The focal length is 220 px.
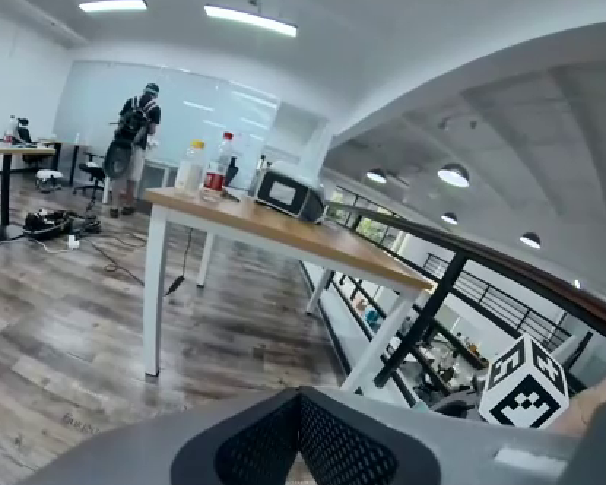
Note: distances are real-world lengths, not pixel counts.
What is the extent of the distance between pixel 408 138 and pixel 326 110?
263.2 cm

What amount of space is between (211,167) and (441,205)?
864.6cm

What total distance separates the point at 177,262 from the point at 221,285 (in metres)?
0.517

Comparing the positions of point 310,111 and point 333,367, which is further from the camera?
point 310,111

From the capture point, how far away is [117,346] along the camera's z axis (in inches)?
30.89

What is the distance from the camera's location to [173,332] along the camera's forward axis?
1.044 m

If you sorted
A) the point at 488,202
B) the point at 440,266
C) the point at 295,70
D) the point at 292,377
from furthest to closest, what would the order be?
the point at 440,266
the point at 488,202
the point at 295,70
the point at 292,377

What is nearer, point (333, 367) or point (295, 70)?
point (333, 367)

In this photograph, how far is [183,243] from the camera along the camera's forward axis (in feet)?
7.667

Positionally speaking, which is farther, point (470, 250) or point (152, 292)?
point (470, 250)

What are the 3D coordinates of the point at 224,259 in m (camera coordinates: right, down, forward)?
(-0.858, 0.171, 2.323)

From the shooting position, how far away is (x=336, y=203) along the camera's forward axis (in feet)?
9.541

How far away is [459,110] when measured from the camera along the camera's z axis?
10.260ft

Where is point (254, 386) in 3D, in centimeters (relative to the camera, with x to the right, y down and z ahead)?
(-23.6, 69.2, 91.7)

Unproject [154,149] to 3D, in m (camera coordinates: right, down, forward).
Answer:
(-2.510, -1.659, 3.303)

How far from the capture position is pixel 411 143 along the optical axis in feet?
17.533

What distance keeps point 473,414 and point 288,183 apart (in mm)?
1060

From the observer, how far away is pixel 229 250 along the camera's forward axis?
267.6 cm

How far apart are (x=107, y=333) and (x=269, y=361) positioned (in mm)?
879

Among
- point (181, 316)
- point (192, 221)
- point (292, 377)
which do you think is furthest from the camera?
point (181, 316)

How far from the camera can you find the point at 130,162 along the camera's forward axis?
95.69 inches

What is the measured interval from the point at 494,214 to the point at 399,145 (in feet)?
12.629

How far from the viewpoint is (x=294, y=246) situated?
2.177 feet
